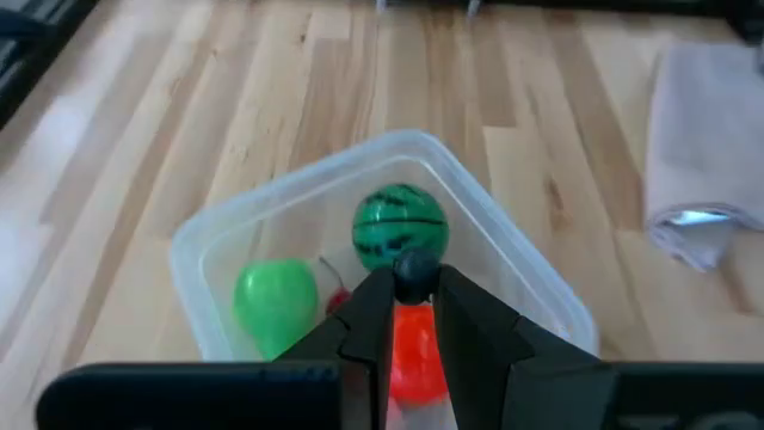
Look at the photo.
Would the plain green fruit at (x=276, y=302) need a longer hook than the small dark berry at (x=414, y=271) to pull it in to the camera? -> Yes.
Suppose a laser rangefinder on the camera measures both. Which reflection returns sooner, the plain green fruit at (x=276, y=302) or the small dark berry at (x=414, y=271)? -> The small dark berry.
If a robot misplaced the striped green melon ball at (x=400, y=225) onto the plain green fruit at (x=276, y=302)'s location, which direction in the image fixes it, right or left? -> Right.
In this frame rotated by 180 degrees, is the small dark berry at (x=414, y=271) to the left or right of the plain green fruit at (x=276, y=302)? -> Left.
